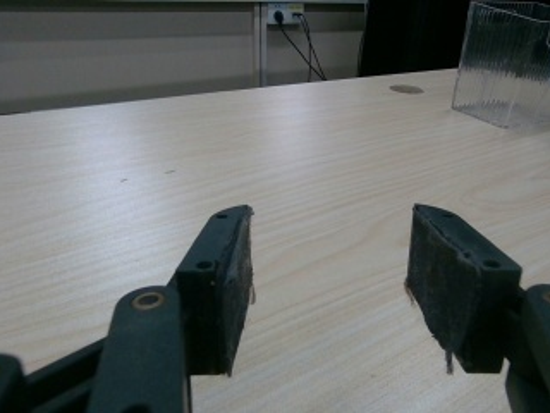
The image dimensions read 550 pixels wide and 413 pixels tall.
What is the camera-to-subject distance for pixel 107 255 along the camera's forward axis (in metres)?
0.204

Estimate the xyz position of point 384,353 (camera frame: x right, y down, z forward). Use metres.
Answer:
(0.045, 0.060, 0.150)

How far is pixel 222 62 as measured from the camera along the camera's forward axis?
5.416 ft

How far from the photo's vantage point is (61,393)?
0.209ft

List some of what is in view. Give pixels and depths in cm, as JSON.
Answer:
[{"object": "container", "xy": [521, 73], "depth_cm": 34.8}]

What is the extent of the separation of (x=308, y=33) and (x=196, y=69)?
0.550 m

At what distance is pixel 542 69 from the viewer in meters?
0.349

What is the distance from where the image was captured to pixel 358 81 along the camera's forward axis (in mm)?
549

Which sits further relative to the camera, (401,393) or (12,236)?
(12,236)

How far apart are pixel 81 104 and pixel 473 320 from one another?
5.469ft

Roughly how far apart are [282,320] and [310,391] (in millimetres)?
35

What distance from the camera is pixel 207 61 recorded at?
1618 millimetres

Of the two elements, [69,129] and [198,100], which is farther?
[198,100]

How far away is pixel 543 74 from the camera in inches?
13.90

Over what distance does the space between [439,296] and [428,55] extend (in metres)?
1.471

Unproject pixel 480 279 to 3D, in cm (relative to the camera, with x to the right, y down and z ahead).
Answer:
(3.9, 1.4, 6.8)

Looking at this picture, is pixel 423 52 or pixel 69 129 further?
pixel 423 52

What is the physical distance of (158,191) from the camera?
0.262m
